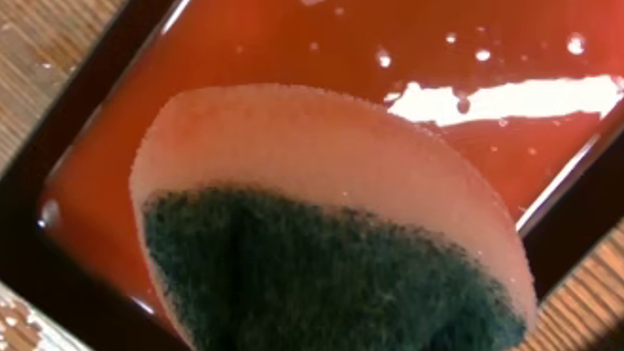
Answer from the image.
Query: If I'm looking through this camera, how far away is point [596, 176]? Roughly is fine. Answer in a sentence.
Result: The camera sees point [596, 176] at a depth of 249 mm.
Query: What depth does the camera see point [0, 321] at? Roughly is fine. Answer in a sentence.
Result: Looking through the camera, point [0, 321] is about 279 mm away.
Query: For this image, determine the depth of point [479, 280]. Roughly is fine. Answer in a sentence.
Result: The distance between the lens and point [479, 280] is 79 mm.
